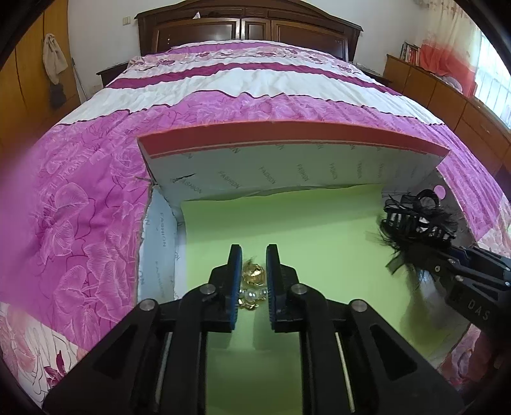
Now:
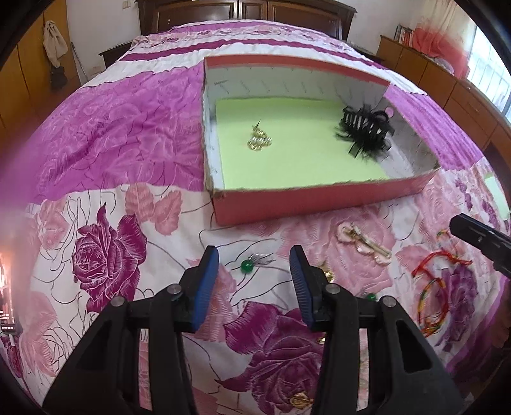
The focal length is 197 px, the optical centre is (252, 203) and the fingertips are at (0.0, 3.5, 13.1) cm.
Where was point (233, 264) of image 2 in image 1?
out of view
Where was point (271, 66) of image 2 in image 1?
[276, 144]
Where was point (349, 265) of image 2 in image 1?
out of view
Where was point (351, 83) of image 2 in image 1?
[404, 158]
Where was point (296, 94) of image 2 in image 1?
[322, 183]
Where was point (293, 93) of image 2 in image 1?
[317, 181]
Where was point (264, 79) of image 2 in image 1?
[265, 163]
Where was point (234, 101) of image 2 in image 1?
[214, 203]
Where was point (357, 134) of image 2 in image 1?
[403, 241]
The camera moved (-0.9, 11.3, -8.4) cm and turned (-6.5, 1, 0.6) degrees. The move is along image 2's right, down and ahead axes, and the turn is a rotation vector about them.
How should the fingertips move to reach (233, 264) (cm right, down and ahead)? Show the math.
Match in image 1: out of view, so can't triangulate
Depth by eye ≈ 13.7 cm
Right of the camera ≈ -1.4 cm
Down from the camera ≈ 4.4 cm
Offset = (right, down, depth) − fingertips = (-1.4, 4.4, 13.7) − (0.0, 3.5, 13.1) = (-1.4, 0.9, 0.6) cm
Is that point where the fingertips would close? maybe
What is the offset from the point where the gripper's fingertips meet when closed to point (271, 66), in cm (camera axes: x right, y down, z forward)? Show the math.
Match in image 1: (276, 144)
Lens distortion: too large to triangulate
Depth by eye ≈ 18.8 cm
Right of the camera ≈ 2.2 cm
Down from the camera ≈ -16.0 cm
Offset = (right, down, depth) − fingertips = (2.2, -16.0, 18.8) − (0.0, 3.5, 13.1) = (2.2, -19.5, 5.7) cm
Is that point where the fingertips would close? no
